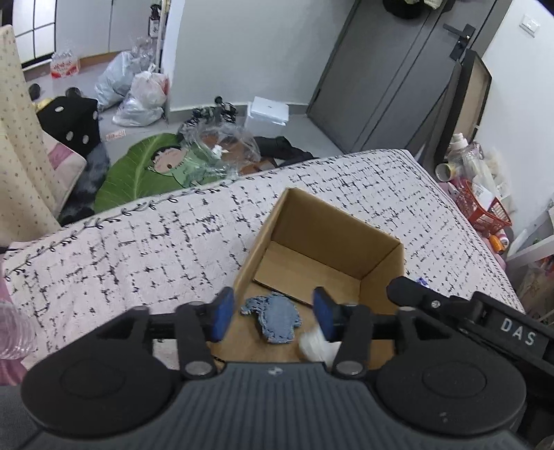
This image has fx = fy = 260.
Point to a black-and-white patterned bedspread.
<138, 249>
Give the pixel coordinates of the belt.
I'd need a view that shows the belt, and this one doesn't.
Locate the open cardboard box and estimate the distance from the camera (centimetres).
<332, 242>, 31.2 cm
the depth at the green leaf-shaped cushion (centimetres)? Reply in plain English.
From the lens, the green leaf-shaped cushion is about 91.5 cm away.
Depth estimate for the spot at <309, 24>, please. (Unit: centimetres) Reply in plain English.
Along the camera's viewing axis, the spot at <309, 24> is 102.0 cm out.
